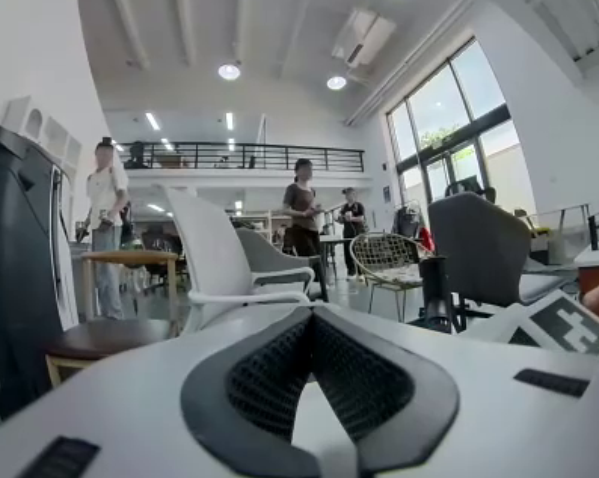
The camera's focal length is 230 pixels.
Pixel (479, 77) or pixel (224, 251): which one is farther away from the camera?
That's pixel (479, 77).
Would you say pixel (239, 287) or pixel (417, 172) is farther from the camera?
I'd go with pixel (417, 172).
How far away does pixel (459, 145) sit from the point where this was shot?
Maybe 12.4 feet.
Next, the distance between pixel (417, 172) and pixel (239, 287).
I get 18.3 feet.
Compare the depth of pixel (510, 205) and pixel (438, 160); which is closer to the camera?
Pixel (510, 205) is in front.
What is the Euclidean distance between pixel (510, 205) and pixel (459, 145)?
It's about 5.3 feet.
